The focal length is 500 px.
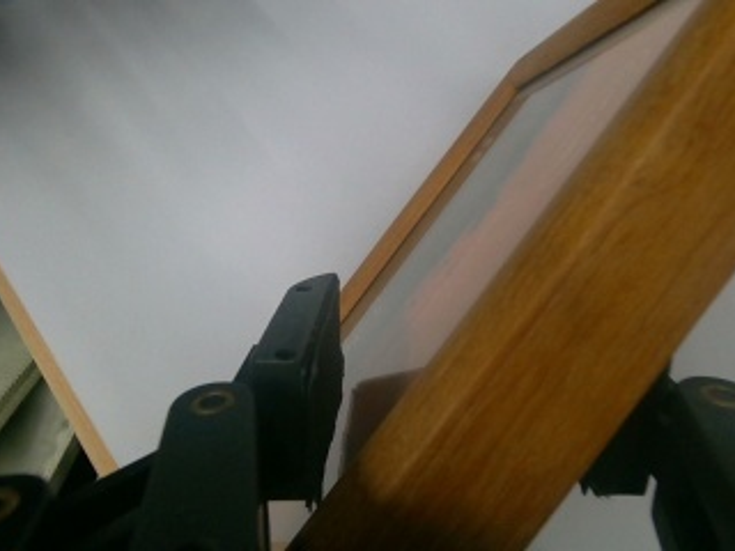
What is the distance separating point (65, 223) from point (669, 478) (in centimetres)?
22.8

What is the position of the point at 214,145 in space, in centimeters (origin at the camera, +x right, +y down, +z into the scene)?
(-6.1, -5.2, 20.3)

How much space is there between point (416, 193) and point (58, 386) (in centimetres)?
16.5

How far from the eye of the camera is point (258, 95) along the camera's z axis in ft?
0.662

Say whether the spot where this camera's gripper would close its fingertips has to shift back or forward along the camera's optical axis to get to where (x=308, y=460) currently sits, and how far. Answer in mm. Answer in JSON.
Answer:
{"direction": "back", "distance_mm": 40}

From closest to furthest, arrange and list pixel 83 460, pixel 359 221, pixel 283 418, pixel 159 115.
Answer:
pixel 283 418 < pixel 359 221 < pixel 159 115 < pixel 83 460

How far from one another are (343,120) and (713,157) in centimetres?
15.1

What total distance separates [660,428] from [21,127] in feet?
0.867

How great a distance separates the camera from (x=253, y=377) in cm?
7.2

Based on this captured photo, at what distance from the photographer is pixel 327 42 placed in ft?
0.650

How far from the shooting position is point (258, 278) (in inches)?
7.47

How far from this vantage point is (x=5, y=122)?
22.9cm

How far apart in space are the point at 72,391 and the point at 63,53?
0.483ft

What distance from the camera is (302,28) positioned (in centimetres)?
20.2

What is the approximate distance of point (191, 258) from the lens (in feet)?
0.648

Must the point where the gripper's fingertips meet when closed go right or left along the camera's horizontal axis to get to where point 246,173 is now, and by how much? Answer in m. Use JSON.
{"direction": "left", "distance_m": 0.062}

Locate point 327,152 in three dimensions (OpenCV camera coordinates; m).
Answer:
(-0.015, -0.047, 0.191)

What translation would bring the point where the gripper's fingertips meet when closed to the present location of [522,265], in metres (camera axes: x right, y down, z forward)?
(0.001, -0.008, -0.061)

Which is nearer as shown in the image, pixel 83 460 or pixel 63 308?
pixel 63 308

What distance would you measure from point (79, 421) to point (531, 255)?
0.694ft

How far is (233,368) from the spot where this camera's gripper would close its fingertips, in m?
0.103

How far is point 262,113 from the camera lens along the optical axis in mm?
200

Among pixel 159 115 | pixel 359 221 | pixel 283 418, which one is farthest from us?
pixel 159 115

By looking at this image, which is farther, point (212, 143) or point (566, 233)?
point (212, 143)

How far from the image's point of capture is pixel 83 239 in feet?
0.691

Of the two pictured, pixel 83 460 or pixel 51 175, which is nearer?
pixel 51 175

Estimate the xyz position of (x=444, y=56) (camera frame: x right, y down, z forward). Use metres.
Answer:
(0.029, -0.083, 0.186)
